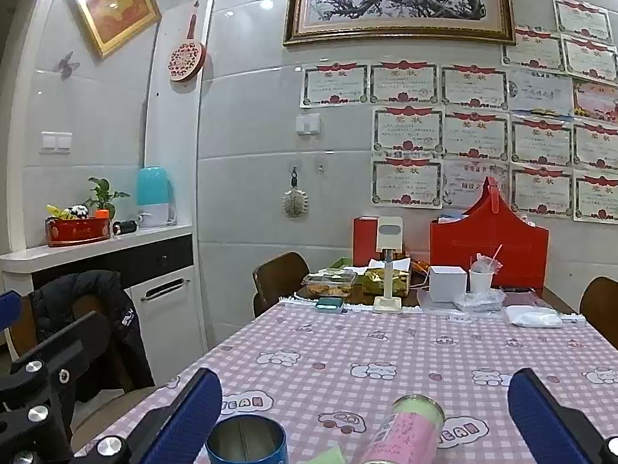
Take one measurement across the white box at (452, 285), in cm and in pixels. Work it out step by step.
Real span ≈ 10.6 cm
Edges: (429, 285), (466, 286)
Span in pixels = √((466 − 429)² + (286 − 285)²) = 37 px
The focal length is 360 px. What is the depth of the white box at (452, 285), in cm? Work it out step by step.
Distance from the camera = focal length × real span / span in pixels = 360 × 10.6 / 37 = 103.1 cm
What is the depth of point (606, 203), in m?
1.207
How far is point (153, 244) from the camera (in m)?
1.289
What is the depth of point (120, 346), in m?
0.924
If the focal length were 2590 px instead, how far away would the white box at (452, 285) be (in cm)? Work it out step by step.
Distance from the camera = focal length × real span / span in pixels = 2590 × 10.6 / 37 = 742.0 cm
